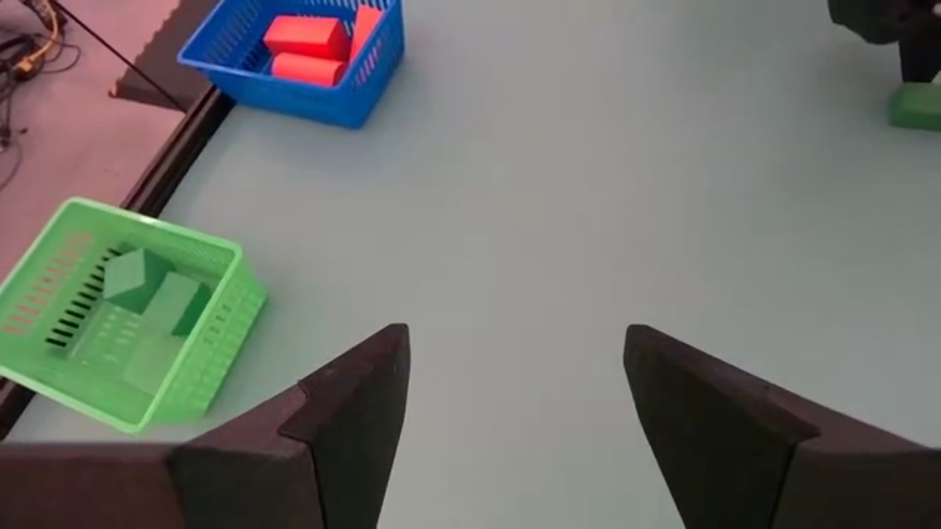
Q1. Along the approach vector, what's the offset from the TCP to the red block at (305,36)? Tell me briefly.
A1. About 0.329m.

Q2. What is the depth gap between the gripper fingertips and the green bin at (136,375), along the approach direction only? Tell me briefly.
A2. 0.182m along the approach axis.

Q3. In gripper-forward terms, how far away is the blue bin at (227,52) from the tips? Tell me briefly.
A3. 0.335m or so.

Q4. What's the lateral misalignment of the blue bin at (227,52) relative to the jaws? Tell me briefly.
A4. 0.218m to the left, approximately.

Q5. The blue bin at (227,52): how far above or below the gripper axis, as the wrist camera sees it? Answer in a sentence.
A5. I'd say 0.091m up.

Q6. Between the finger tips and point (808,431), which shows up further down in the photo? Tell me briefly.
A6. In the photo, point (808,431) appears further down.

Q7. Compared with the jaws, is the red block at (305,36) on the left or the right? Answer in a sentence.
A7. The answer is left.

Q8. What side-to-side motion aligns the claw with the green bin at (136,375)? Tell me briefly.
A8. Approximately 0.243m to the left.

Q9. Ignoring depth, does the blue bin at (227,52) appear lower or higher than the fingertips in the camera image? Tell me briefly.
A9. In the camera image, the blue bin at (227,52) appears higher than the fingertips.

